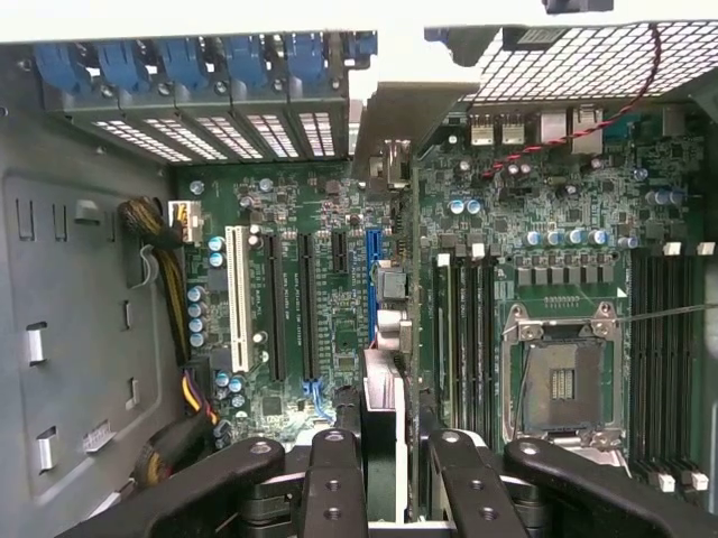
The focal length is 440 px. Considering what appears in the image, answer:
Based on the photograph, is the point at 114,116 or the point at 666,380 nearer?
the point at 114,116

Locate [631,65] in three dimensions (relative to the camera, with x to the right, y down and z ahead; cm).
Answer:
(11.7, -9.0, 18.7)

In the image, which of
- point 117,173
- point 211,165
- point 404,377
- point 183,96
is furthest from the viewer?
point 211,165

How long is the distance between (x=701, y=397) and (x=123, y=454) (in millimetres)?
335

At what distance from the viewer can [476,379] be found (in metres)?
0.27

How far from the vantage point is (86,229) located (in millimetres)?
182

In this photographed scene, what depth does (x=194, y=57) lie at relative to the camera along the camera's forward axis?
0.467 ft

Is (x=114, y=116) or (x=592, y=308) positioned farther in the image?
(x=592, y=308)

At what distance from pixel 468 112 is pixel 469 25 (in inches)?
5.15

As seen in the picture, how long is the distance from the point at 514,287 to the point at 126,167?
8.88 inches

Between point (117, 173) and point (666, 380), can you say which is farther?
point (666, 380)

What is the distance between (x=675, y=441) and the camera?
10.95 inches

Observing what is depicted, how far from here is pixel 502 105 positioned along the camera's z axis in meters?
0.23

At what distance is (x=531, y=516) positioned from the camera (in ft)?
0.31

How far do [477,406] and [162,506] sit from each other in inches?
8.96

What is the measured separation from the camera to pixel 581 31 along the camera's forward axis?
0.509ft

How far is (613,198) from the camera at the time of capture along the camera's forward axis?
270 millimetres

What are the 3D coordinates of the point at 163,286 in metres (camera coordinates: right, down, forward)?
(-0.112, 0.007, 0.253)

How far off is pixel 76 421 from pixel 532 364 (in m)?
0.24

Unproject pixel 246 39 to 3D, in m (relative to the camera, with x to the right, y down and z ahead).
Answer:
(-0.035, -0.075, 0.139)

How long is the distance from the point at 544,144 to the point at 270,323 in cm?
18.6

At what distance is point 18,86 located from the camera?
0.14 meters

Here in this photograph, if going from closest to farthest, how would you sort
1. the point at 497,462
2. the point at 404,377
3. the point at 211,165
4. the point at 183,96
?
the point at 497,462 → the point at 404,377 → the point at 183,96 → the point at 211,165
